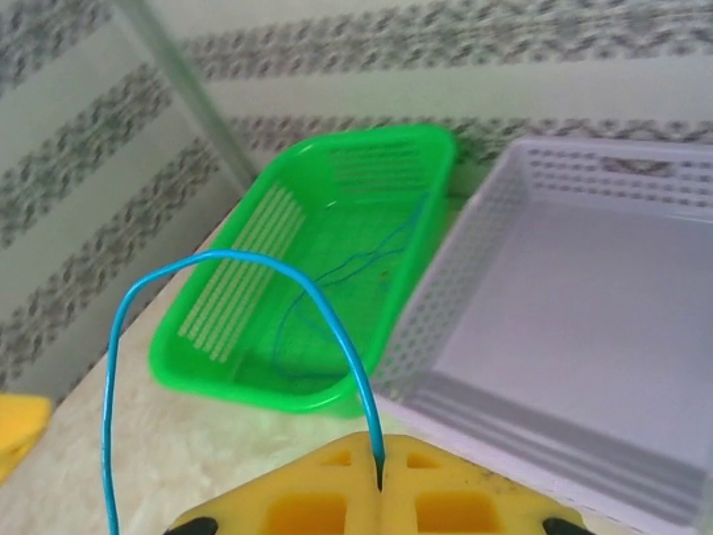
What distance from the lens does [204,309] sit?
586 mm

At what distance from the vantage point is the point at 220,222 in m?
0.914

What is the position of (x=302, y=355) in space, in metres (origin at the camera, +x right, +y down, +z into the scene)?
(-0.059, 0.097, 0.577)

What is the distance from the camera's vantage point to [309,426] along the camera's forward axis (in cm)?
51.7

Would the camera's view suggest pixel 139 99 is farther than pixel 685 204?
Yes

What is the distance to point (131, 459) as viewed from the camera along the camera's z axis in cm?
58.1

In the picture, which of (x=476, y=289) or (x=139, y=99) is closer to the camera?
(x=476, y=289)

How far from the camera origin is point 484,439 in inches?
17.19

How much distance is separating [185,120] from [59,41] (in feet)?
0.647

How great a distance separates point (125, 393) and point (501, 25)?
0.599 m

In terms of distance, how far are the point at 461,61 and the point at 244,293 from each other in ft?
1.179

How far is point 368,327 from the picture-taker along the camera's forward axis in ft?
1.856

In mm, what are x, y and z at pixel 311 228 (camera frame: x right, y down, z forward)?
(-61, -53, 720)

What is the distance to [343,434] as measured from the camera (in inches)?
19.54

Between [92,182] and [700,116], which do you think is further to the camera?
[92,182]

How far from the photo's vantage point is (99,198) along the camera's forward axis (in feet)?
2.455

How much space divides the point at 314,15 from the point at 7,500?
0.660 m

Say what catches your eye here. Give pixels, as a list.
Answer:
- blue cable (222, 257)
